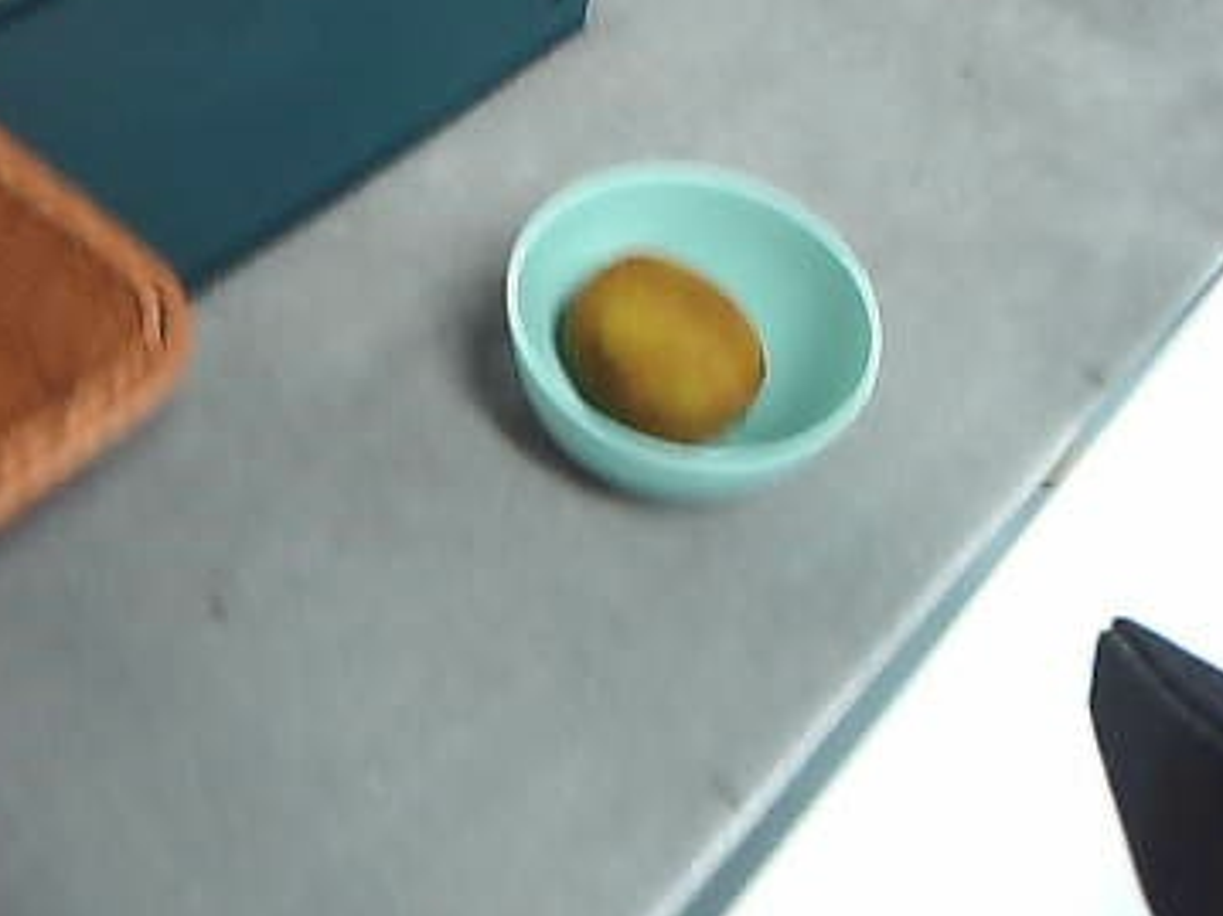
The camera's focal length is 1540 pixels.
Query: Splitting the photo down the middle, which half would be safe to throw away if the dark tray at (223, 66) is needed, right or left?
Result: right
Query: Does the dark tray at (223, 66) come before or after the image centre in a right-to-left scan?
Result: after
